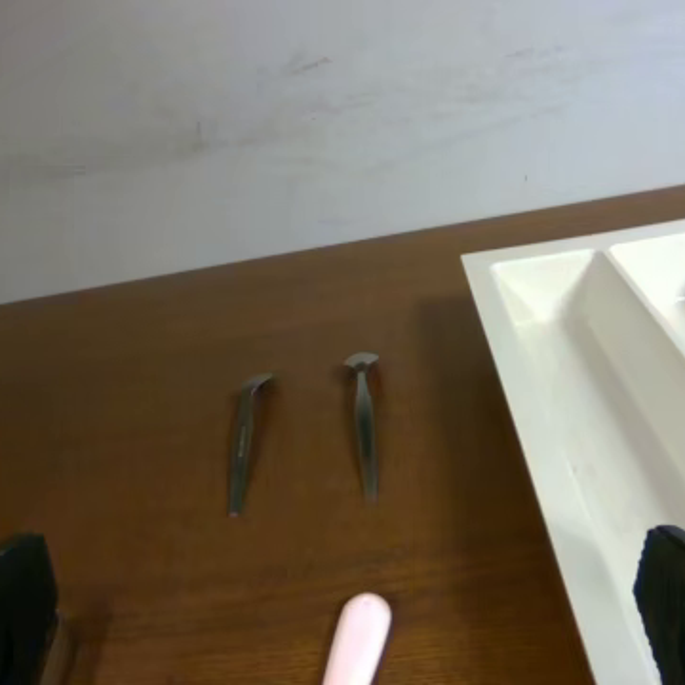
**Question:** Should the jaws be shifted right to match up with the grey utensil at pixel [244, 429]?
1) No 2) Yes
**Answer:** 1)

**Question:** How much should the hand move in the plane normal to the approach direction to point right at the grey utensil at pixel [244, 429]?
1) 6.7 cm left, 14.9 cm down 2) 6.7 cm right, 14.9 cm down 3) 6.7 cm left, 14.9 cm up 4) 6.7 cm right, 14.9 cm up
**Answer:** 1)

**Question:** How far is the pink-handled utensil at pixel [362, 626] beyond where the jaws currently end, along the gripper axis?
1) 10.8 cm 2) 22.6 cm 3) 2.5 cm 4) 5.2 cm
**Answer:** 1)

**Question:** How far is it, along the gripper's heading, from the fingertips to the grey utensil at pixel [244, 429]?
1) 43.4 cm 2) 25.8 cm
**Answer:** 2)

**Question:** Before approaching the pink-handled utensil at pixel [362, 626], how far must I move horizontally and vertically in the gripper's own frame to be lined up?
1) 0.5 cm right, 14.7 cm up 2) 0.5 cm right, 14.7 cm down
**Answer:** 2)

